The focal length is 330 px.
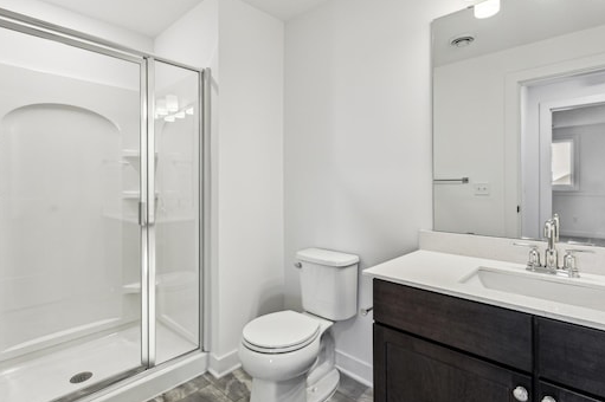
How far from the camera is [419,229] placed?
178 centimetres

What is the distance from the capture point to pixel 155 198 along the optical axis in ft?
6.56

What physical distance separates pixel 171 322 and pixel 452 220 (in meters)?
1.82

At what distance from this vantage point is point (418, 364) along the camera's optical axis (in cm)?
124

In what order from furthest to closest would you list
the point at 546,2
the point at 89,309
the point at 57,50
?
the point at 89,309 > the point at 57,50 > the point at 546,2

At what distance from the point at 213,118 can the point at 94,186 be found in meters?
0.97

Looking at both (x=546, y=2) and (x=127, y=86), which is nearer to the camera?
(x=546, y=2)

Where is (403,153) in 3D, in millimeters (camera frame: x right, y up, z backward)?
(543, 264, -1834)

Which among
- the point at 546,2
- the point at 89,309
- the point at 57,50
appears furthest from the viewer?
the point at 89,309

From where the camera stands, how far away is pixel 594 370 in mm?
918

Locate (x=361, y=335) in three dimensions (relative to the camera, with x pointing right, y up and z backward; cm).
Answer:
(35, -79, -204)

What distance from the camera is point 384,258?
193cm

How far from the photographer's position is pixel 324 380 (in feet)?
6.51

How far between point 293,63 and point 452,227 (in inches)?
60.2

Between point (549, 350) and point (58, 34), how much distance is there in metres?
2.36

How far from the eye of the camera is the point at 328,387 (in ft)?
6.35

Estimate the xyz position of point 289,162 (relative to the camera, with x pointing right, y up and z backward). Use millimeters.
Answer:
(-98, 282, -2412)

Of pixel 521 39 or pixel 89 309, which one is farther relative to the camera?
pixel 89 309

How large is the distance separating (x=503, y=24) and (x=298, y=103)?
124cm

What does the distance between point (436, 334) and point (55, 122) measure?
245 centimetres

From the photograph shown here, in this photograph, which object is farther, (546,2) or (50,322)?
(50,322)

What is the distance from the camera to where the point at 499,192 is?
1579 millimetres

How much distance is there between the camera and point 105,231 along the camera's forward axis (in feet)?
7.65
